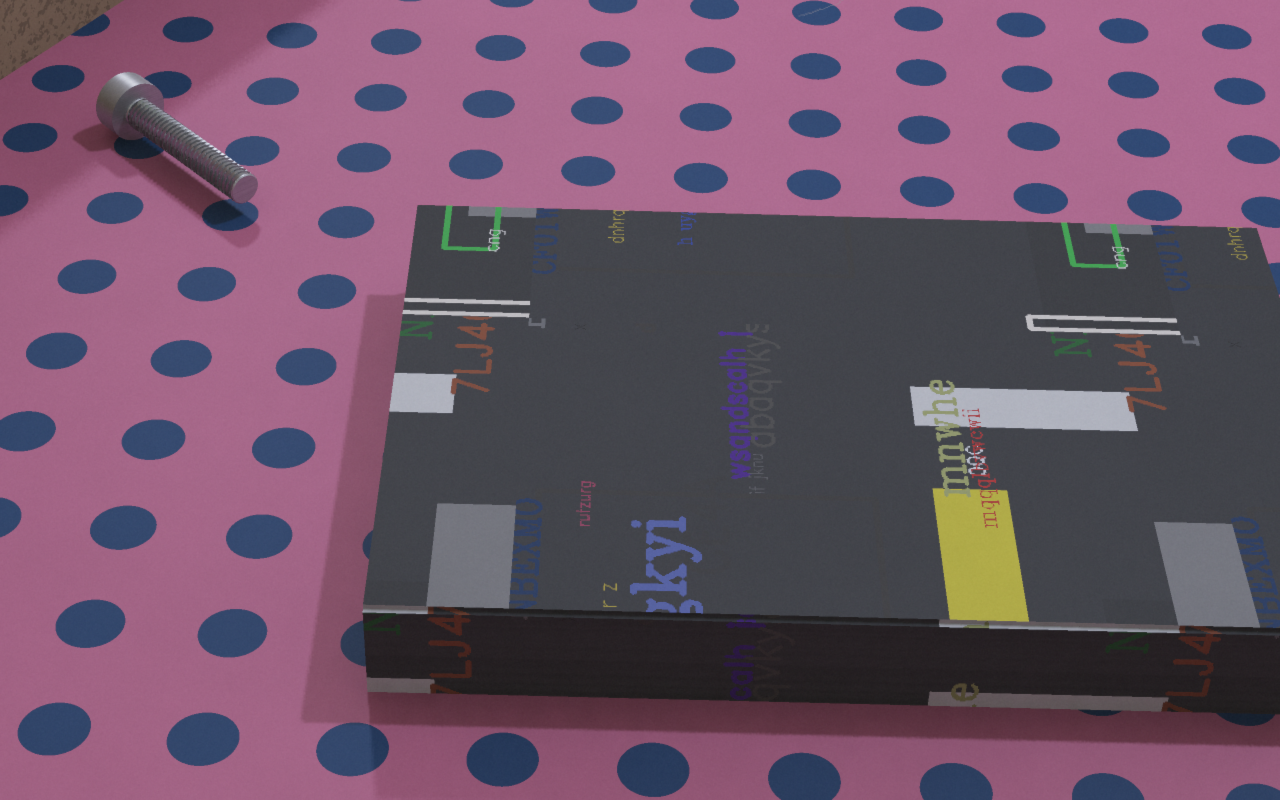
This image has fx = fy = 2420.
Q1. What's the distance between the spot at pixel (527,288) and the book at (831,462) (mm)?
A1. ~83 mm

Q2. If you stretched a string from the spot at pixel (1160,570) straight to the bolt at (148,118), how long would it be (mm)?
A2. ~274 mm

Q3. From this vantage point, how far off is the bolt at (148,118) (mm)?
A3. ~589 mm

Q4. Compute the norm of the vector from the spot at pixel (1260,283) to the spot at pixel (437,456). Report lengths in mm.
A4. ~187 mm

Q5. Looking at this photo, what's the depth of the book at (831,462) (mm)?
A5. ~479 mm

Q6. How far is the spot at pixel (1160,570) from where the picture was taken (mm)?
A6. ~457 mm

